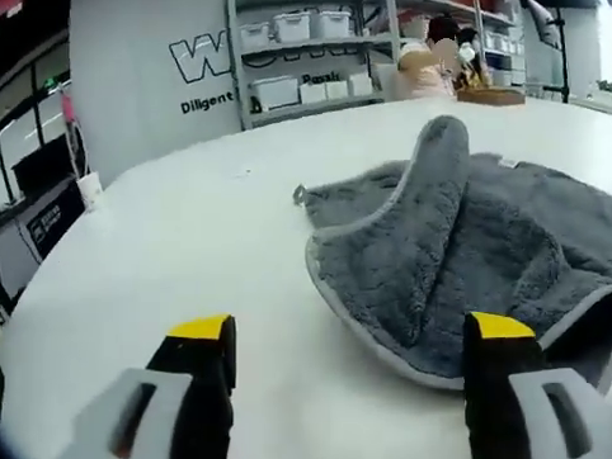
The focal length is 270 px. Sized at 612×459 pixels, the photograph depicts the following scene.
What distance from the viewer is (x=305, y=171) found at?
1.481 ft

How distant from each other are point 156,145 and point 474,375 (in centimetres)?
279.2

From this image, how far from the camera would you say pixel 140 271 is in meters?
0.271

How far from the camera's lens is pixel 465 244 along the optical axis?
0.608ft

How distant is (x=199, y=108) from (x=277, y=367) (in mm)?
2700

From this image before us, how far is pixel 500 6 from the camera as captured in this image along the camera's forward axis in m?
2.430

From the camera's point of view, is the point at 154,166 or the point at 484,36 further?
the point at 484,36

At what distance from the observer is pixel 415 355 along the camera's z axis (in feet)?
0.411

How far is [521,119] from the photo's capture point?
23.80 inches

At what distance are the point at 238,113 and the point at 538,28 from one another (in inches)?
107.91

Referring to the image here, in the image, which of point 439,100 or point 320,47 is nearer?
point 439,100

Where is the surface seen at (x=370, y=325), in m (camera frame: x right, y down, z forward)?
(0.035, 0.055, 0.143)

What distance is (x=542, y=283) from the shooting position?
0.122 metres

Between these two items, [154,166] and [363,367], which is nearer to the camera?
[363,367]

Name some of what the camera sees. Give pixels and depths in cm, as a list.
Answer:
- grey towel (495,239): 16.9 cm
- seated person (425,67): 115.2 cm

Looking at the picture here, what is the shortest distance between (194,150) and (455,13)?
3.809 metres

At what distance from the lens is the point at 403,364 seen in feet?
0.399

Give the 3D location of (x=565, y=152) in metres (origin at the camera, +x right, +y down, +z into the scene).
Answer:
(0.519, -0.141, 0.331)
